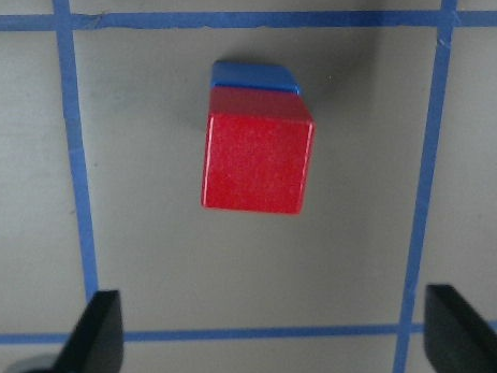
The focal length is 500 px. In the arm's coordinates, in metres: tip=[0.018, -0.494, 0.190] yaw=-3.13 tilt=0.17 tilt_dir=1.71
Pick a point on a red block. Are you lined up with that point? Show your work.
Red block: pixel (260, 131)
Where the gripper would land: (254, 197)
Gap right in the image: about 0.002 m
Gap up in the image: about 0.034 m
Image right, in the arm's axes = (cos(yaw), sin(yaw)) = (cos(-3.13), sin(-3.13)) = (-1.000, -0.012)
Image up, in the arm's axes = (-sin(yaw), cos(yaw)) = (0.012, -1.000)
Move = gap right * image right + gap up * image up = 0.002 * (-1.000, -0.012) + 0.034 * (0.012, -1.000) = (-0.002, -0.034) m
Goal = tip + move = (0.018, -0.494) + (-0.002, -0.034) = (0.016, -0.528) m
Length of the move = sqrt((-0.002)^2 + (-0.034)^2) = 0.034 m
Lined up (within 0.02 m)? 0.034 >= 0.02, so no
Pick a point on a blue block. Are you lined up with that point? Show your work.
Blue block: pixel (272, 77)
Where the gripper would land: (254, 197)
Gap right in the image: about 0.015 m
Gap up in the image: about 0.047 m
Image right, in the arm's axes = (cos(yaw), sin(yaw)) = (cos(-3.13), sin(-3.13)) = (-1.000, -0.012)
Image up, in the arm's axes = (-sin(yaw), cos(yaw)) = (0.012, -1.000)
Move = gap right * image right + gap up * image up = 0.015 * (-1.000, -0.012) + 0.047 * (0.012, -1.000) = (-0.014, -0.047) m
Goal = tip + move = (0.018, -0.494) + (-0.014, -0.047) = (0.004, -0.541) m
Length of the move = sqrt((-0.014)^2 + (-0.047)^2) = 0.049 m
Lined up (within 0.02 m)? 0.049 >= 0.02, so no
